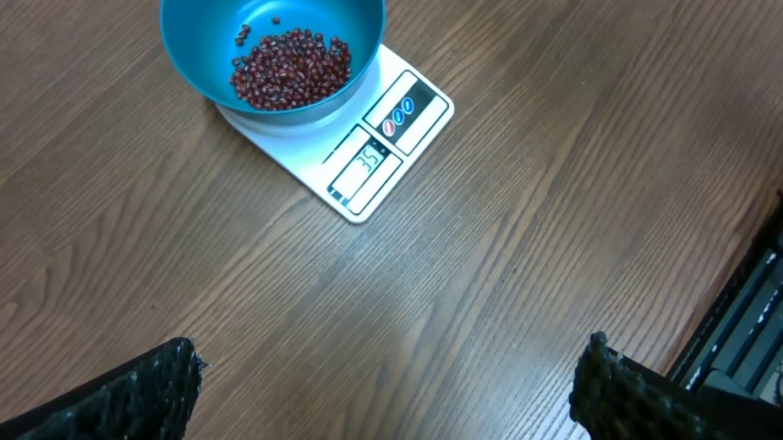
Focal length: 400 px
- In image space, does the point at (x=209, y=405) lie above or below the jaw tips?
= below
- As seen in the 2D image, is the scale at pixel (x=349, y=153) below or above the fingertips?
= above
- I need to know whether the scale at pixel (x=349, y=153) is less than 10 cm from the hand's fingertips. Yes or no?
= no
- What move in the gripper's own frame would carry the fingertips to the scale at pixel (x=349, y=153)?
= 4.0 cm to the left; 3.2 cm down; 28.2 cm forward
